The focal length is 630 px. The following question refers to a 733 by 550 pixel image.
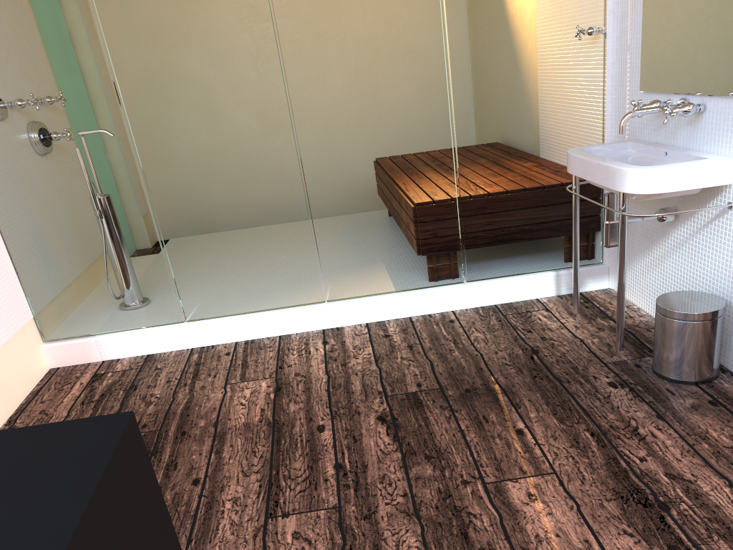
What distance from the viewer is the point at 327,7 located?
2.59 meters

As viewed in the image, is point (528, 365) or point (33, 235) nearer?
point (528, 365)

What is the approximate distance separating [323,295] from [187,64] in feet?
3.84

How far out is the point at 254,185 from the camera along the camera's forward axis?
281cm

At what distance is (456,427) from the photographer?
2.16 meters

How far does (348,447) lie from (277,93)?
151 centimetres

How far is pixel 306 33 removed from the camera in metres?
2.61

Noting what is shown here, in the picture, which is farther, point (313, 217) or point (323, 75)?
point (313, 217)

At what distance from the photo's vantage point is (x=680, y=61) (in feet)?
7.36

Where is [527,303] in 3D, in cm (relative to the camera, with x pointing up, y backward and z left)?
(-1, -309, -79)

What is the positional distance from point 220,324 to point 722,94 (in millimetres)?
2227

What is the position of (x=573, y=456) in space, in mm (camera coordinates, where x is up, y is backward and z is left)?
(-475, -1931, -629)

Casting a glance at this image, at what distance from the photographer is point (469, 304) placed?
10.2 feet

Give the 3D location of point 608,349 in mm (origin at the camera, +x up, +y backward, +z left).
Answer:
(-195, -2544, -972)

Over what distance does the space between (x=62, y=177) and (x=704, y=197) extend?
255 centimetres

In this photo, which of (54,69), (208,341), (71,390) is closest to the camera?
(54,69)

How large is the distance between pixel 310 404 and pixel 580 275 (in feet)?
5.02

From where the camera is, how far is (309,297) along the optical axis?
3.04 metres

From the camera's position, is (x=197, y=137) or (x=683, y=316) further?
(x=197, y=137)

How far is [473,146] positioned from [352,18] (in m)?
0.75

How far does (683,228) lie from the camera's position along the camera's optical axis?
7.92ft

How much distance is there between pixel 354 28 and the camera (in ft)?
8.61

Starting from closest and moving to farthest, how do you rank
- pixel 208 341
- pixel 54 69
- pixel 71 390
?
pixel 54 69, pixel 71 390, pixel 208 341
